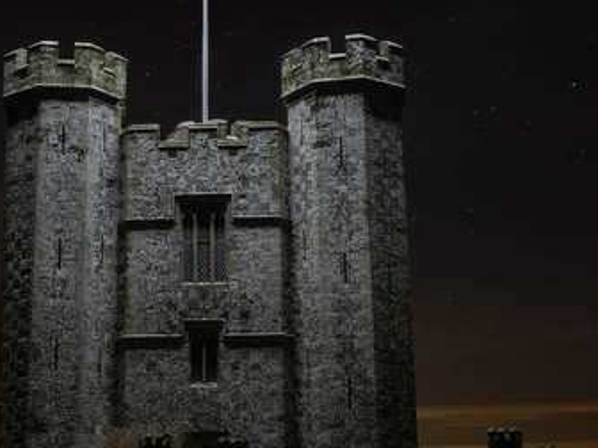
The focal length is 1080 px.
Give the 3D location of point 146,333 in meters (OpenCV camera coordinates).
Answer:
(-4.44, 3.20, 31.33)

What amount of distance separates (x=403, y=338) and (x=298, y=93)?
8006mm

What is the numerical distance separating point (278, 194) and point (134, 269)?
15.9 ft

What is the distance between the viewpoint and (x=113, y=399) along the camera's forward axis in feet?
101

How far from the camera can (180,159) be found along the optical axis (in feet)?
107

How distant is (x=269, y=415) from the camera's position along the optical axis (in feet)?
102

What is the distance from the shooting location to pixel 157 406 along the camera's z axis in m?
30.9

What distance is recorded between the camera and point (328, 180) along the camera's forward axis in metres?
31.6

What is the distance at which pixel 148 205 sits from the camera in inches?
1265

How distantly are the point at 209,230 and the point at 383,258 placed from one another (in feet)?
17.2

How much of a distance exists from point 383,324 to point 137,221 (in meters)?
7.82

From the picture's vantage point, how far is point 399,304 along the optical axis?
3108 cm

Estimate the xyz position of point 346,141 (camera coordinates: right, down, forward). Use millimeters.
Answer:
(1356, -2416, 31796)

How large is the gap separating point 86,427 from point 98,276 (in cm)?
439

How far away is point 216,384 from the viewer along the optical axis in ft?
102

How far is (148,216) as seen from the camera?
32.0m

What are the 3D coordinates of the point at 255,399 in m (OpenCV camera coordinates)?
(-1.26, 5.02, 31.08)

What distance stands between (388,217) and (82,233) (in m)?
8.88
